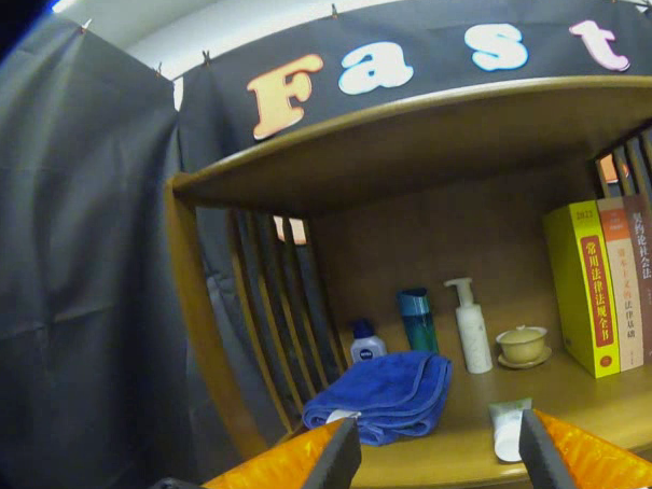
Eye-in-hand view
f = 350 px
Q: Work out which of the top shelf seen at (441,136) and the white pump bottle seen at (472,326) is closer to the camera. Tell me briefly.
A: Should be the top shelf.
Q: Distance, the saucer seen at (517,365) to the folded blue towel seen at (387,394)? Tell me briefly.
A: 256 mm
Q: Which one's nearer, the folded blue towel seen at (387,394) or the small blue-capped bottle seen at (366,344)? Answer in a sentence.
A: The folded blue towel is closer.
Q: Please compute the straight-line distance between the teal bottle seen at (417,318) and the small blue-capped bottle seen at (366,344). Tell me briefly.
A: Somewhere around 115 mm.
